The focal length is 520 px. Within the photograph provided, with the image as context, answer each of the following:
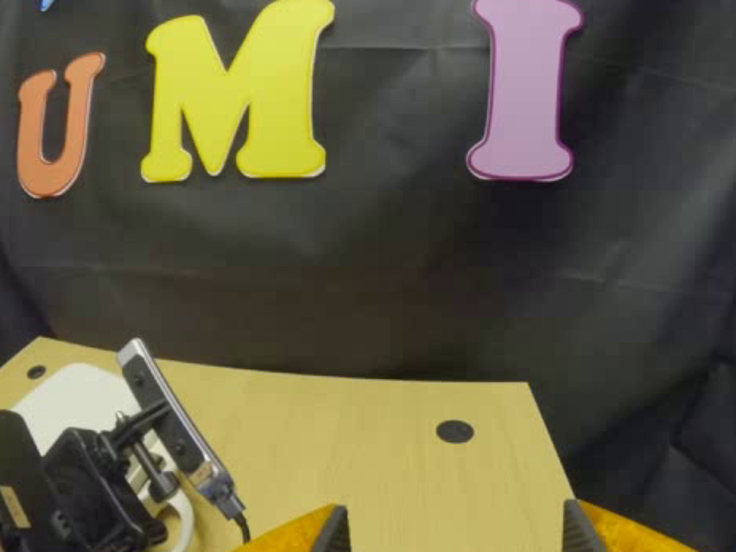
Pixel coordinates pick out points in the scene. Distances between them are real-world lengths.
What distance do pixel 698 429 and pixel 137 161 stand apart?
4.004ft

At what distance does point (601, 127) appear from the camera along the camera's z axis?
2.123 ft

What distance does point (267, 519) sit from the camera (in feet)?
1.64

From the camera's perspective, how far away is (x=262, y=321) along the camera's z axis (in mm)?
812

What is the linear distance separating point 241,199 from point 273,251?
105mm

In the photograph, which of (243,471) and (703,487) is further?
(703,487)

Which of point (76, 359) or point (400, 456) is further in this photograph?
point (76, 359)

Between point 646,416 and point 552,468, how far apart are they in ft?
1.23

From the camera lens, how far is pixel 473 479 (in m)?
0.56

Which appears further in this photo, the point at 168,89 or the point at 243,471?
the point at 168,89

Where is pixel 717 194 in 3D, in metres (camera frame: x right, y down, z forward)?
(0.568, -0.160, 0.655)

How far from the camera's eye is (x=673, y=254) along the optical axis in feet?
2.27

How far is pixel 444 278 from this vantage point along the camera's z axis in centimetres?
74.3

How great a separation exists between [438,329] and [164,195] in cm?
52.1

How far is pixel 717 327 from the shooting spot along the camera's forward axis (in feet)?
2.40

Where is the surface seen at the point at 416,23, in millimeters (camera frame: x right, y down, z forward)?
(53, -412, 622)

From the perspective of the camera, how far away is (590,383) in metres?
0.78
